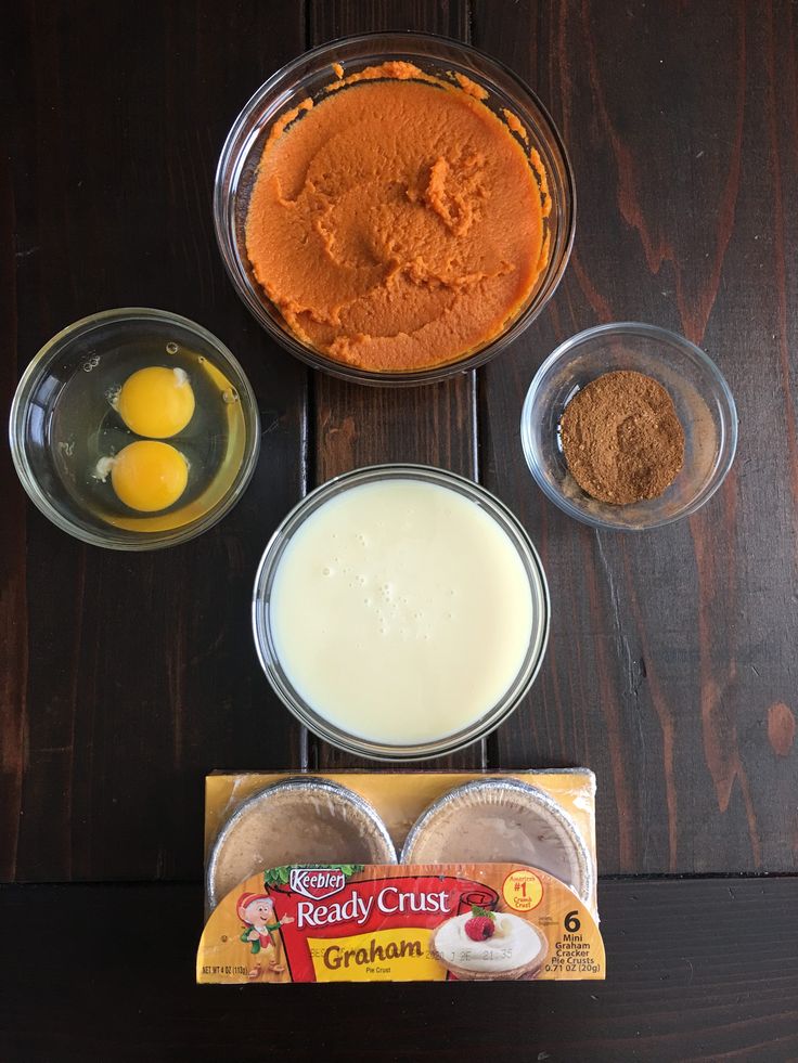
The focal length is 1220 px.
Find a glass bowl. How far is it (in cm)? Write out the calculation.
Position in the image: (314, 85)
Opposite edges: (217, 182), (571, 172)
Size in the image = sqrt((571 - 217)^2 + (182 - 172)^2) = 354 px
Real size ≈ 17.2 cm
Distance = focal length * real size / size in the image = 1220 * 17.2 / 354 = 59.3 cm
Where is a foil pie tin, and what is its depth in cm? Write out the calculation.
Position in the image: (501, 832)
Opposite edges: (419, 819), (586, 847)
Size in the image = sqrt((586 - 419)^2 + (847 - 819)^2) = 169 px
Real size ≈ 8.0 cm
Distance = focal length * real size / size in the image = 1220 * 8.0 / 169 = 57.8 cm
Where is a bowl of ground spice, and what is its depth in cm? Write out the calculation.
Position in the image: (628, 426)
Opposite edges: (522, 419), (736, 435)
Size in the image = sqrt((736 - 522)^2 + (435 - 419)^2) = 215 px
Real size ≈ 10.6 cm
Distance = focal length * real size / size in the image = 1220 * 10.6 / 215 = 60.1 cm
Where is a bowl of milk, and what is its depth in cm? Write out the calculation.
Position in the image: (400, 612)
Opposite edges: (272, 536), (528, 688)
Size in the image = sqrt((528 - 272)^2 + (688 - 536)^2) = 298 px
Real size ≈ 14.1 cm
Distance = focal length * real size / size in the image = 1220 * 14.1 / 298 = 57.7 cm
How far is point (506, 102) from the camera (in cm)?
59.6
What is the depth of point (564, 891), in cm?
56.4
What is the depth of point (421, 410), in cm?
60.3
